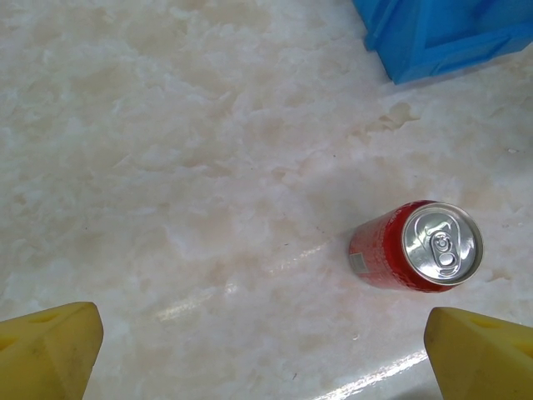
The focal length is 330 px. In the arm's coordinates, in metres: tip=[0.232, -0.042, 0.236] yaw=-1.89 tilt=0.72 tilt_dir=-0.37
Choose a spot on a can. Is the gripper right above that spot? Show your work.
Can: at (422, 246)
Spot straight below the gripper: (253, 300)
Error right in the picture ≈ 0.109 m
Error up in the picture ≈ 0.036 m
Picture right, in the arm's axes = (cos(yaw), sin(yaw)) = (cos(-1.89), sin(-1.89)) = (-0.314, -0.949)
Picture up, in the arm's axes = (-sin(yaw), cos(yaw)) = (0.949, -0.314)
Move = error right × picture right + error up × picture up = 0.109 × (-0.314, -0.949) + 0.036 × (0.949, -0.314) = (0.000, -0.115) m
Target = tip + move = (0.232, -0.042) + (0.000, -0.115) = (0.232, -0.157) m
Distance to move = √(0.000² + (-0.115)²) = 0.115 m
Lined up (within 0.02 m)? 0.115 ≥ 0.02, so no
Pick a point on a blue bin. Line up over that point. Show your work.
Blue bin: at (420, 37)
Spot straight below the gripper: (253, 300)
Error right in the picture ≈ 0.149 m
Error up in the picture ≈ 0.228 m
Picture right, in the arm's axes = (cos(yaw), sin(yaw)) = (cos(-1.89), sin(-1.89)) = (-0.314, -0.949)
Picture up, in the arm's axes = (-sin(yaw), cos(yaw)) = (0.949, -0.314)
Move = error right × picture right + error up × picture up = 0.149 × (-0.314, -0.949) + 0.228 × (0.949, -0.314) = (0.170, -0.213) m
Target = tip + move = (0.232, -0.042) + (0.170, -0.213) = (0.402, -0.255) m
Distance to move = √(0.170² + (-0.213)²) = 0.273 m
Lined up before the move (within 0.02 m)? 0.273 ≥ 0.02, so no
